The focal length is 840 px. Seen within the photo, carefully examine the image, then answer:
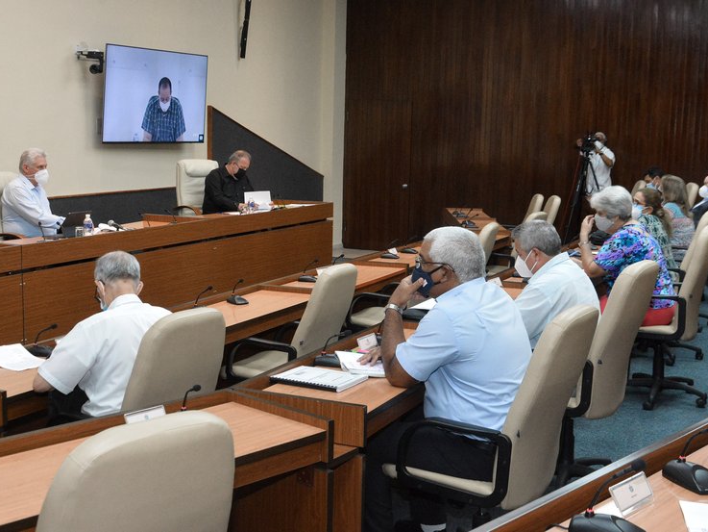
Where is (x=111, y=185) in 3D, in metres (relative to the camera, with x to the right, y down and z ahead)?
(-2.40, -0.80, 8.32)

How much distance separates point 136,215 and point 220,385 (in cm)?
439

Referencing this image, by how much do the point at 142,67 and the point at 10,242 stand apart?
406 cm

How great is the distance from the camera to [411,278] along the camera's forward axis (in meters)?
3.09

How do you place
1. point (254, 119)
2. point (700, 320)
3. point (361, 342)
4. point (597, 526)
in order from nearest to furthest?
point (597, 526)
point (361, 342)
point (700, 320)
point (254, 119)

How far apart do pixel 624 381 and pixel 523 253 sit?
29.5 inches

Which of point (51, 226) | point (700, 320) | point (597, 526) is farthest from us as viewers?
point (700, 320)

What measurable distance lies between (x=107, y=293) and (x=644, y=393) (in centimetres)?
361

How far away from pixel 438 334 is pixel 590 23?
9311 mm

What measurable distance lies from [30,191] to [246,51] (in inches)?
186

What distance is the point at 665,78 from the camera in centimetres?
1083

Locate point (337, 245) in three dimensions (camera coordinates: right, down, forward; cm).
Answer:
(-24, -30, 1253)

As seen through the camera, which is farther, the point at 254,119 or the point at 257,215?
the point at 254,119

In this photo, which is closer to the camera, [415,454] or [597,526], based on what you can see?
[597,526]

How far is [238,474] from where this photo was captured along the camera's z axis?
2.33 m

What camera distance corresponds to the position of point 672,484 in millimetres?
2155

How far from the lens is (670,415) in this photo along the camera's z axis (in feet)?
16.4

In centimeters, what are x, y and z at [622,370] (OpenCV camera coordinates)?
(122, 48, 384)

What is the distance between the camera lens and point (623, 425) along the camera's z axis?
480cm

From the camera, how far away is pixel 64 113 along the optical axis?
7.69 metres

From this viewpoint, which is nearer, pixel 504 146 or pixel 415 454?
pixel 415 454

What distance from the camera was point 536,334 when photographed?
3.84 metres

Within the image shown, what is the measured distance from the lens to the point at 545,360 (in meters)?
2.61
